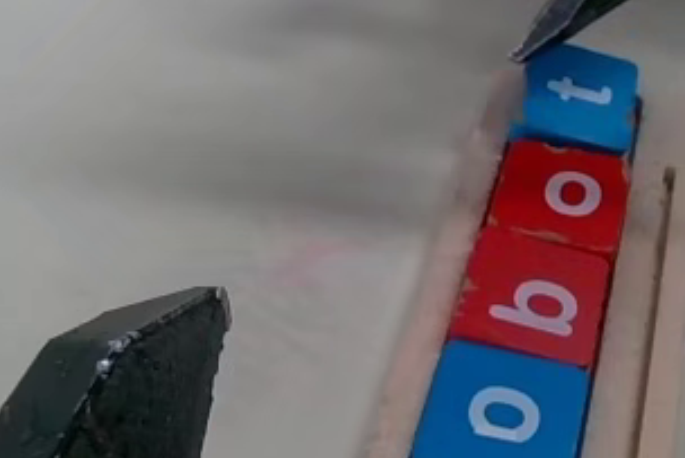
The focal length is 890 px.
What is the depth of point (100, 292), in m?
0.181
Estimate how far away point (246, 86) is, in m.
0.224
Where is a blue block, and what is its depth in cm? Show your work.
Position in the image: (503, 418)
Endpoints: (427, 400), (580, 437)
Size in pixels = √((580 - 427)² + (437 - 400)²) = 157 px
True size ≈ 2.9 cm
Distance = focal length × true size / size in pixels = 890 × 2.9 / 157 = 16.4 cm
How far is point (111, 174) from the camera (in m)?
0.201
